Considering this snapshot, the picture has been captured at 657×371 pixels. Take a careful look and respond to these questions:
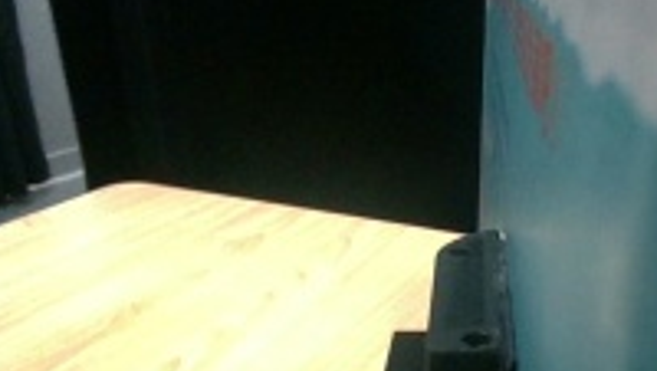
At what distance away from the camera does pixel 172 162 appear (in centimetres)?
144.0

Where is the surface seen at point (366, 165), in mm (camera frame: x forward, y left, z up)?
(1256, -69, 33)

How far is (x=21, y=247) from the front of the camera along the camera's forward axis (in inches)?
21.37

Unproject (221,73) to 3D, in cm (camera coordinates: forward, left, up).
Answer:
(143.5, 19.0, 20.5)

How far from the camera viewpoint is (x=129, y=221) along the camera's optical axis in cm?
58.4

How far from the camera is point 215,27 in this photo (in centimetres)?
142.0

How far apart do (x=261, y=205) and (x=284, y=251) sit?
0.098 metres

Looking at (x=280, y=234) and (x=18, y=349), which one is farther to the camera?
(x=280, y=234)

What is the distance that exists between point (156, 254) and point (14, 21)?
2.029 metres

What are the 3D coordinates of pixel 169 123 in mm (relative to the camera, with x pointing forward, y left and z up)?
(1434, 286, 111)

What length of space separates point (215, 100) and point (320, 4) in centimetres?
32.2

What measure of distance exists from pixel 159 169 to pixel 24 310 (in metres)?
1.013

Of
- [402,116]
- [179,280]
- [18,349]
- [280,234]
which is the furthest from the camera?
[402,116]

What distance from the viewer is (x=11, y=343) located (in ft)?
1.359

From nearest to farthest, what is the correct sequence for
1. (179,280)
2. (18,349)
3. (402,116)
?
(18,349) → (179,280) → (402,116)

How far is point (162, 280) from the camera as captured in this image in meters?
0.478

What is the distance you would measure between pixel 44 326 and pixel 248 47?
1.005m

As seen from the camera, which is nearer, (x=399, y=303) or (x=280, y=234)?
(x=399, y=303)

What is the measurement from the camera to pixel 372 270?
476 millimetres

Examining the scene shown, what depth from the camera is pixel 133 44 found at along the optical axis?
1.425m

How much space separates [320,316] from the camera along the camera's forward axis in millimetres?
422

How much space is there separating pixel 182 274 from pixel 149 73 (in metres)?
0.978

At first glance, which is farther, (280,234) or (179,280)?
(280,234)
